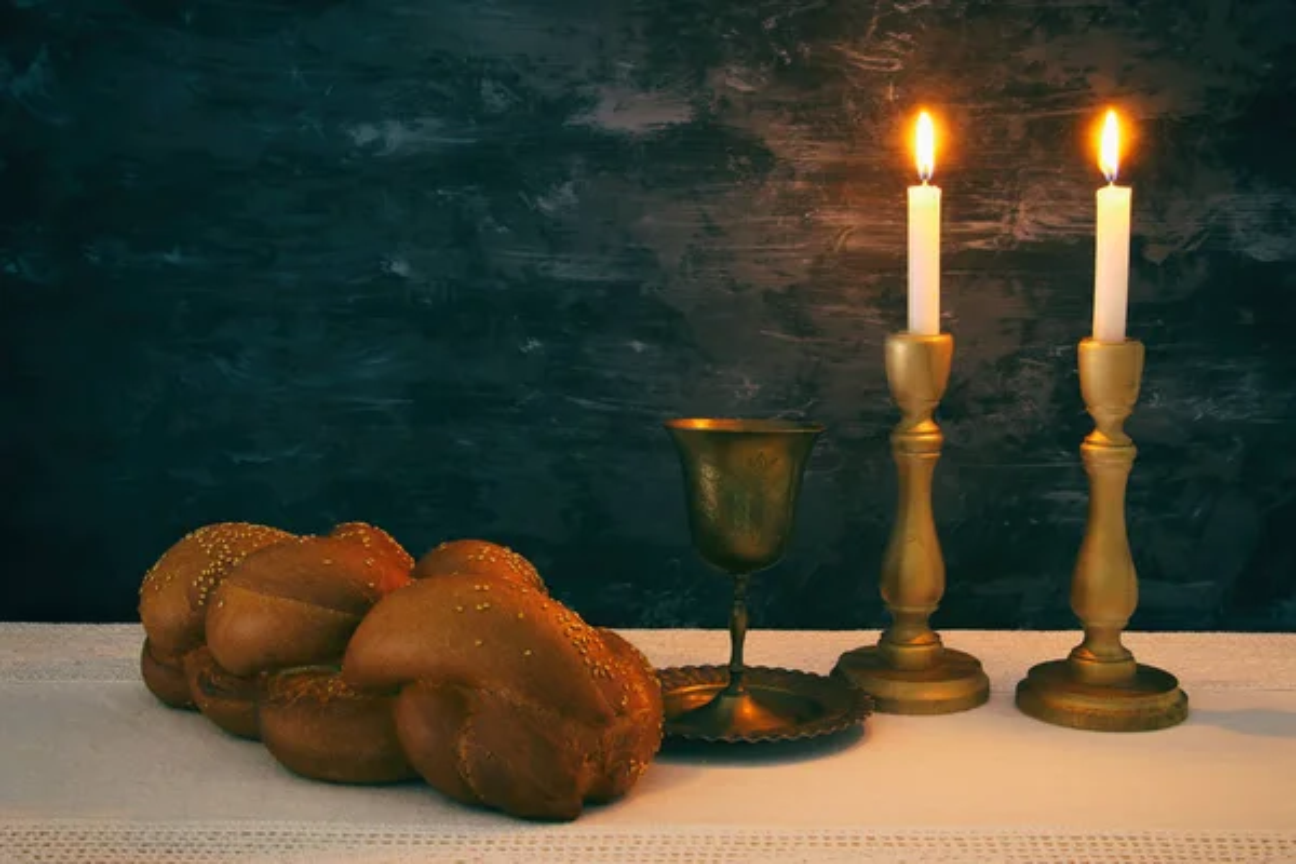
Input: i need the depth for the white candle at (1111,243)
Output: It's roughly 145.7 centimetres from the lens.
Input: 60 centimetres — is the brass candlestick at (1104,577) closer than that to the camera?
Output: No
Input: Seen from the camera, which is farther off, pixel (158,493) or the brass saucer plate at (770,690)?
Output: Pixel (158,493) is farther.
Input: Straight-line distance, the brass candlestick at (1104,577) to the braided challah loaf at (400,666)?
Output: Roughly 43.0 centimetres in a straight line.
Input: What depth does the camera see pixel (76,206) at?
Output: The camera is 178.6 centimetres from pixel (76,206).
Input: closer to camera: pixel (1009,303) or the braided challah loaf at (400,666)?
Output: The braided challah loaf at (400,666) is nearer the lens.
